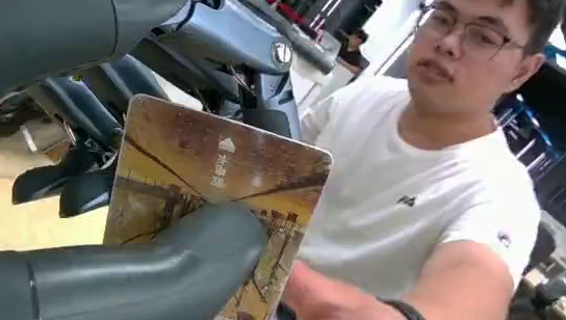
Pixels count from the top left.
Operator: What is the direct line distance between point 484,140 and point 94,235? Measure in cm.
Robot: 56.1cm
Operator: what is distance of point 481,80 to the camera
Measure in cm.
Robot: 61.2cm
Operator: Camera distance of point 484,140? Measure in cm.
Robot: 68.7cm
Operator: Point 491,5 to point 361,275, how far? Measure in cm.
Robot: 43.0cm
Operator: Depth-wise, point 94,235 or point 474,64: which comes first?
Robot: Point 94,235
